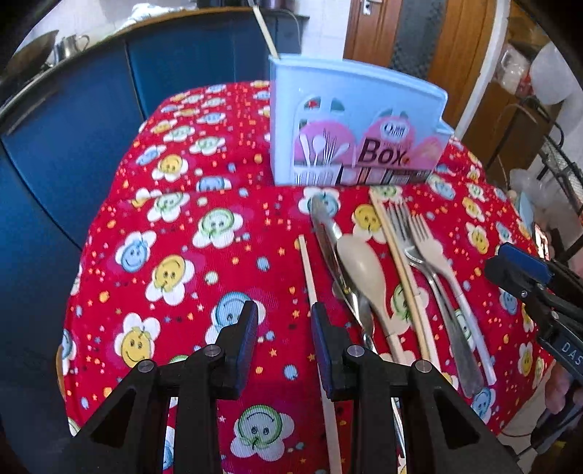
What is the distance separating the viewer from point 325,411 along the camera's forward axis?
0.341ft

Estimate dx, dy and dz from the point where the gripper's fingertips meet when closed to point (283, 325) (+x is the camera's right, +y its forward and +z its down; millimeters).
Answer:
(-2, 5, 12)

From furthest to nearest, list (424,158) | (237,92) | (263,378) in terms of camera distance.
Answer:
(237,92) > (424,158) > (263,378)

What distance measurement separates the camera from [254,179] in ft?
0.728

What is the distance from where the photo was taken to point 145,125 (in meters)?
0.265

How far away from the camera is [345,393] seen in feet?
0.204

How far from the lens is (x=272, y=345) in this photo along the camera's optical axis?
0.128 meters

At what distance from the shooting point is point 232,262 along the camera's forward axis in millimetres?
153

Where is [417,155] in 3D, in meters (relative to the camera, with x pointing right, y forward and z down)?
(0.132, 0.184, -0.095)

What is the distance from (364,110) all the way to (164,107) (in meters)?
0.348

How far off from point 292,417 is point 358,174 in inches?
7.94

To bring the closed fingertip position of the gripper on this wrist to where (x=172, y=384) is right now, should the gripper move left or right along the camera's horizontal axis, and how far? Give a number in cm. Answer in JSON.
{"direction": "left", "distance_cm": 4.1}

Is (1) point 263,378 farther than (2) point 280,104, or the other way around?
(2) point 280,104

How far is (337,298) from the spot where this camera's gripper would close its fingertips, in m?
0.038

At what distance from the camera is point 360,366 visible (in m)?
0.067

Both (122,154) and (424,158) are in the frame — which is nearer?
(424,158)

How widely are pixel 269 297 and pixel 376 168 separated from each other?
0.152 m

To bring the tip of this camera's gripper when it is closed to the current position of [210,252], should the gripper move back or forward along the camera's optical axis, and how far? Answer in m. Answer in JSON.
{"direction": "forward", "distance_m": 0.026}

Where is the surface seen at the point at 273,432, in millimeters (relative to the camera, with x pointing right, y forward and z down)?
(-8, 99, 106)

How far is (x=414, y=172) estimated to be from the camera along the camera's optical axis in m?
0.205

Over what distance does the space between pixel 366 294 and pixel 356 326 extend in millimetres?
22

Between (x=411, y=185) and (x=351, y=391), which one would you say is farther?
(x=411, y=185)

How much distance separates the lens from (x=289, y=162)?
0.182 metres

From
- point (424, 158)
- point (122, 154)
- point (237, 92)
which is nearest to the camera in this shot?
point (424, 158)

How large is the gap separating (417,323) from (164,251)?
0.631ft

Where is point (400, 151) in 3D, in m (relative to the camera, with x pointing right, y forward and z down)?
(0.106, 0.177, -0.092)

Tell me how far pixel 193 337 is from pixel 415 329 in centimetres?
14.8
